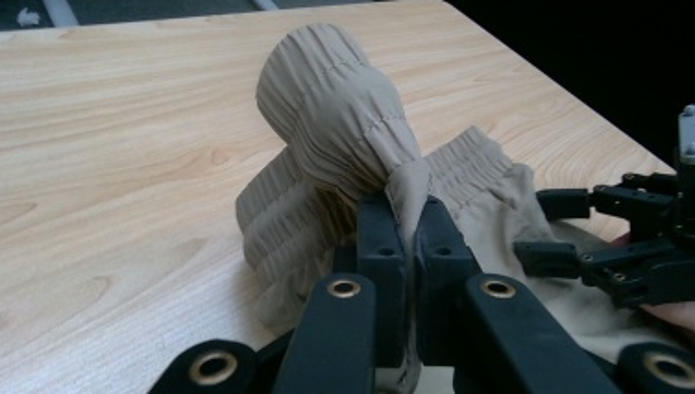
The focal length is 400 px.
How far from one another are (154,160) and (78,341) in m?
0.121

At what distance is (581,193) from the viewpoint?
0.956 ft

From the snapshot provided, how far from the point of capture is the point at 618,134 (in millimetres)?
443

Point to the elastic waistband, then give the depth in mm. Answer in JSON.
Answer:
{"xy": [335, 119], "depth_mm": 109}

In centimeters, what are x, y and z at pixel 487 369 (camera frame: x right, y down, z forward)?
(2.2, 2.8, 6.3)

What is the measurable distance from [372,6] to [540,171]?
294 millimetres

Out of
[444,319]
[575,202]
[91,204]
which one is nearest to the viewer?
[444,319]

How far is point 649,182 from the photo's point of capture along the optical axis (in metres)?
0.271

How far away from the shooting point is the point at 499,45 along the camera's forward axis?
520mm

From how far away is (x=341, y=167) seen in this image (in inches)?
4.69

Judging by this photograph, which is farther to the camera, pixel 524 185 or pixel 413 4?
pixel 413 4

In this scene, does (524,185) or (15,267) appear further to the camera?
(524,185)

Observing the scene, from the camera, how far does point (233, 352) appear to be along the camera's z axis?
61 millimetres

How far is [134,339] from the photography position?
19.2cm

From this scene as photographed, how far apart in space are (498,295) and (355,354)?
0.095ft

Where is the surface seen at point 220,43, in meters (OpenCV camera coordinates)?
(-0.115, -0.140, 0.370)

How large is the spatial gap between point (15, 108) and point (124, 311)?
17.0 centimetres

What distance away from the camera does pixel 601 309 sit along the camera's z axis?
256mm
